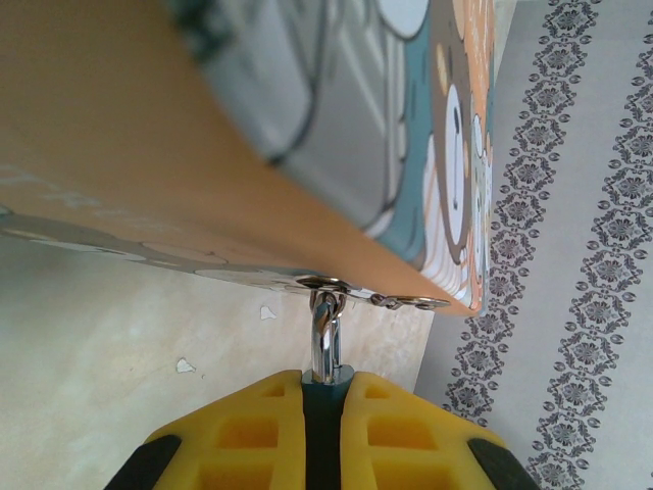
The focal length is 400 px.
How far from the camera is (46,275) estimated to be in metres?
0.107

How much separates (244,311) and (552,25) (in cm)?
69.7

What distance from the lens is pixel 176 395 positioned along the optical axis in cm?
16.1

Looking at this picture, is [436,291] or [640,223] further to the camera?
[640,223]

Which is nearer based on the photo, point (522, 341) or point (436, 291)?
point (436, 291)

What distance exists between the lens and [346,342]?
310mm

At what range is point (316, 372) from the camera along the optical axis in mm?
84

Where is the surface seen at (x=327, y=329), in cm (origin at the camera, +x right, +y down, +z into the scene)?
(0.2, 1.7, 8.5)

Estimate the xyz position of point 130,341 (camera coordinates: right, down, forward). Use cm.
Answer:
(-6.4, 3.2, 13.6)

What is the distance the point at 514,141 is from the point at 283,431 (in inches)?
26.40

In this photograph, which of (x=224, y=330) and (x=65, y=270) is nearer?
(x=65, y=270)

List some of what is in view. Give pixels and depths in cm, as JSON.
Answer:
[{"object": "padlock", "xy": [327, 351], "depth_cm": 8.4}]

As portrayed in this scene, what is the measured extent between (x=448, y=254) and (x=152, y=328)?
0.361ft

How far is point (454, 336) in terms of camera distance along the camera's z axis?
2.095 feet

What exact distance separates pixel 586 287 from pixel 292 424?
63.0cm

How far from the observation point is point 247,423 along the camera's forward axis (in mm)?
71

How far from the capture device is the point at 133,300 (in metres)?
0.133

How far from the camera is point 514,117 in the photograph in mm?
629
